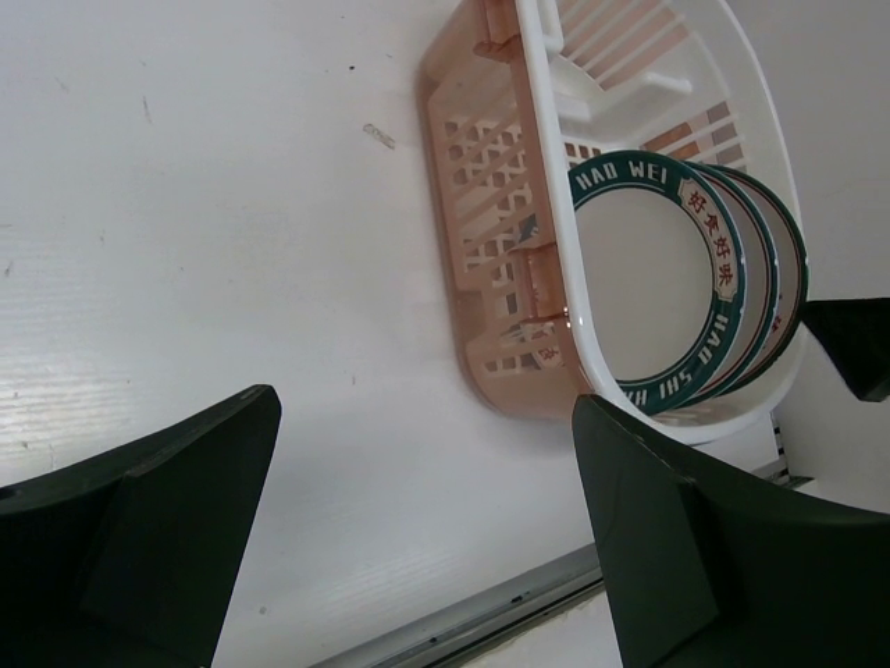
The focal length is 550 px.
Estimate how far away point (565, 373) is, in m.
0.339
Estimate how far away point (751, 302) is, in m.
0.346
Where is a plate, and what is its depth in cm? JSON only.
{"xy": [662, 256], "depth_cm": 38.7}
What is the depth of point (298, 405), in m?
0.380
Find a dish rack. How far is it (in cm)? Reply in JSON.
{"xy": [533, 86], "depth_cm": 32.8}
